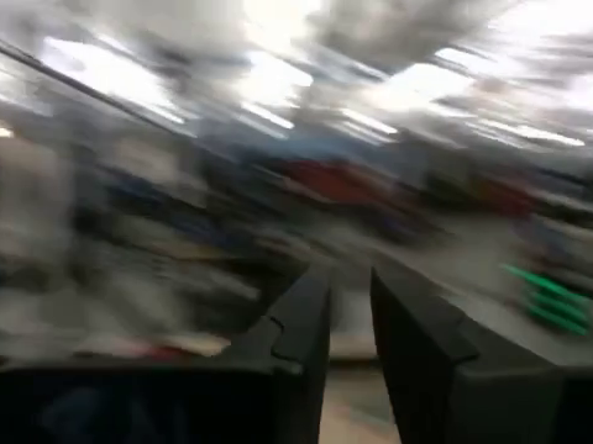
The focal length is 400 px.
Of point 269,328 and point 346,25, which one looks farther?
point 346,25

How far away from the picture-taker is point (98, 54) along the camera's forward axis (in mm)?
2609

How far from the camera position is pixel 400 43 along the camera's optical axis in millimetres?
2591

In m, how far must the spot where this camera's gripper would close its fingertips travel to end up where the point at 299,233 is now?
2.856

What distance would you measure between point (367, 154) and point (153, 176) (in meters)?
1.525

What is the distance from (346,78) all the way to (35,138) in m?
2.096

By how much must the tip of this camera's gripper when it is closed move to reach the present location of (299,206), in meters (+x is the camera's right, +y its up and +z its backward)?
(0.012, 0.132, -2.858)

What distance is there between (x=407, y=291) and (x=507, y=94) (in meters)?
3.115

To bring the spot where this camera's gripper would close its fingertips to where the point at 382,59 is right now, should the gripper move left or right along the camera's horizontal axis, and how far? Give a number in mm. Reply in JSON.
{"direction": "right", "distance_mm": 559}

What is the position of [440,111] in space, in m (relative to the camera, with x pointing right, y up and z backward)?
(1.033, 0.792, -2.846)

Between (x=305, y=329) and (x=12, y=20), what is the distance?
3159 mm

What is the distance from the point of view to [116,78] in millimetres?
2655

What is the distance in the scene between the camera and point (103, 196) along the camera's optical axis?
2719 mm

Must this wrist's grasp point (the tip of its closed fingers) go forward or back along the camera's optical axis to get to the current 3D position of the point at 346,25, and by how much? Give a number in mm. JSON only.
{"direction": "forward", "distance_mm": 2482}

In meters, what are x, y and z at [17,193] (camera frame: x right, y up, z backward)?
(-1.755, 0.183, -2.579)

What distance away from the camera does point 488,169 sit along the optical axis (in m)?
2.862

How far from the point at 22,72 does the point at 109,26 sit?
0.599m

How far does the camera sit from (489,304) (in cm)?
283.0

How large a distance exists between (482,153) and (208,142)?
6.436 ft

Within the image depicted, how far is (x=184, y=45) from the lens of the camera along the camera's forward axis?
2627 mm

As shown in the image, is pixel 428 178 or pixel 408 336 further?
pixel 428 178

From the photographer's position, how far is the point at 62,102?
2.612 metres

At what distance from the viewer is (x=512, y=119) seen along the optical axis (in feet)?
8.949

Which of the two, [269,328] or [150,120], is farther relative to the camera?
[150,120]

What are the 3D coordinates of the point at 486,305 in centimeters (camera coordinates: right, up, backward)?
(136.3, -59.8, -283.5)
